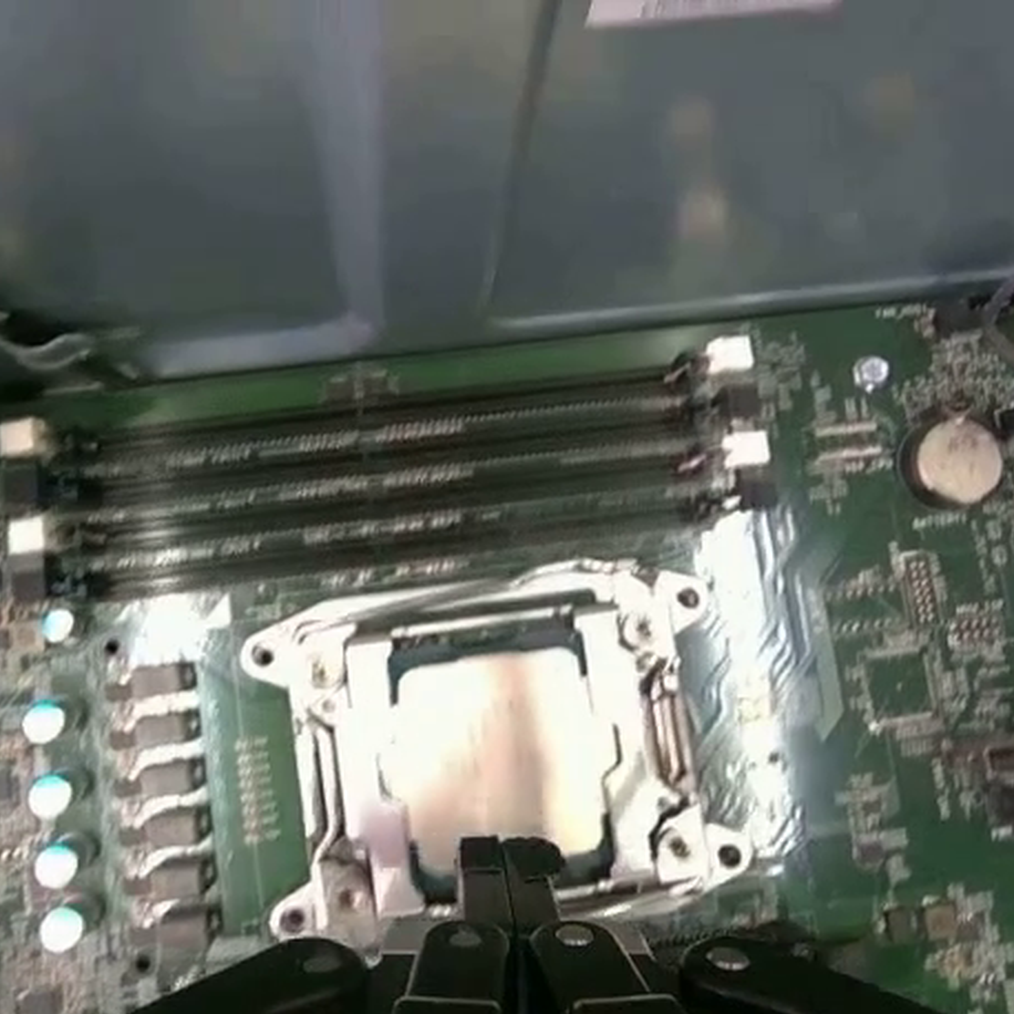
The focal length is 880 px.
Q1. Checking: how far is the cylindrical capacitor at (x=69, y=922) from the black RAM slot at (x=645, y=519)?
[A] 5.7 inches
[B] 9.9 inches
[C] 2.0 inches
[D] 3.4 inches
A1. [A] 5.7 inches

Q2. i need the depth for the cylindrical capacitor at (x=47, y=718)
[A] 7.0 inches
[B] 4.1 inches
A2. [A] 7.0 inches

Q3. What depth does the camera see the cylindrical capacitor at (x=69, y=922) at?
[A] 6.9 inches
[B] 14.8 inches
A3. [A] 6.9 inches

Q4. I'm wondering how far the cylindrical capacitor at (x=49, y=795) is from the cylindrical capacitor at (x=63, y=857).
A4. 0.5 inches

